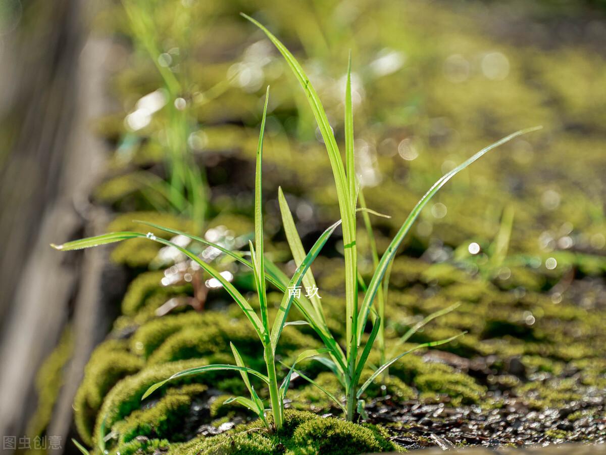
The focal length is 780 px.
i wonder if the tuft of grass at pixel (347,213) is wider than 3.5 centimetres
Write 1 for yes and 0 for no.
1

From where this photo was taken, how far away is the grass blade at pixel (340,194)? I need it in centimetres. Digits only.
19.6

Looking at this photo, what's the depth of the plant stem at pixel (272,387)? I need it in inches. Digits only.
7.6

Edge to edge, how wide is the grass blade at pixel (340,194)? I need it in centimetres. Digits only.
0.4

